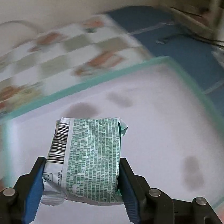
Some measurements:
* **depth of the surface at x=15, y=173 (millimeters):** 187
* **sensor-to-empty tray at x=157, y=129 distance (millimeters):** 226
* **estimated depth of the surface at x=48, y=81 (millimeters):** 295
* **straight-line distance the empty tray at x=157, y=129 to the green packet at x=90, y=158 (millimeters):** 144
* **dist the surface at x=62, y=181 to the surface at x=14, y=13 (millimeters):** 463
* **camera-to-green packet at x=90, y=158 distance (millimeters):** 104
* **sensor-to-surface at x=44, y=127 distance (millimeters):** 235
* **estimated 3D distance, the surface at x=117, y=85 to the surface at x=15, y=173 (millimeters):** 209
